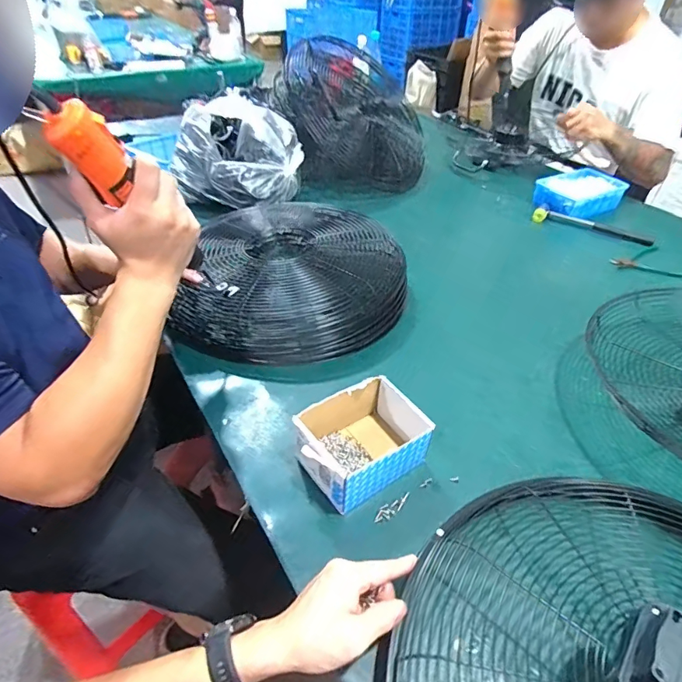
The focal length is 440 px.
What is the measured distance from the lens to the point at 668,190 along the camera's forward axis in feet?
5.908

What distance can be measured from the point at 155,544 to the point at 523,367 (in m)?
0.604

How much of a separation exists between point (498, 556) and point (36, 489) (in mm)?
479

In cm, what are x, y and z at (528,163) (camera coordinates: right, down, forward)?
(51.4, -48.2, 120.8)

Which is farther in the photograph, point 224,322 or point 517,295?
point 517,295

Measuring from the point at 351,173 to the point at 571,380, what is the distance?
77.1cm

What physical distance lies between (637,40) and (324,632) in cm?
147.4

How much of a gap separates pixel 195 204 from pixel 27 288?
46.4cm

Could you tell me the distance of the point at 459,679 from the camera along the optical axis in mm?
366

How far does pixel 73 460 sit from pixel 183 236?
0.865ft

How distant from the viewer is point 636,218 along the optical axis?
3.475 feet

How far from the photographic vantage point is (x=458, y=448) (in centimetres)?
56.0

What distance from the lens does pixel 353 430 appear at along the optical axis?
1.859 ft

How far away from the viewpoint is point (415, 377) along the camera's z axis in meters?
0.652

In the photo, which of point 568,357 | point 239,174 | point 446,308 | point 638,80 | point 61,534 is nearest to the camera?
point 61,534

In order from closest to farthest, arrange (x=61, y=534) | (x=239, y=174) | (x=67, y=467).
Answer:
(x=67, y=467), (x=61, y=534), (x=239, y=174)

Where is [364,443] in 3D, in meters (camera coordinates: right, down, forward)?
(0.030, 0.131, 0.548)

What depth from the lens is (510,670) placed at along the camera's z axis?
1.223 ft

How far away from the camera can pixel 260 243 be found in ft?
2.600

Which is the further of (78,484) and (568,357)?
(568,357)

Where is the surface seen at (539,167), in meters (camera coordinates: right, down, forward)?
(0.538, -0.467, 1.194)

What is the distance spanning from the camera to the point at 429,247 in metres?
0.903

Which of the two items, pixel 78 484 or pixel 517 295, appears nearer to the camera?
pixel 78 484
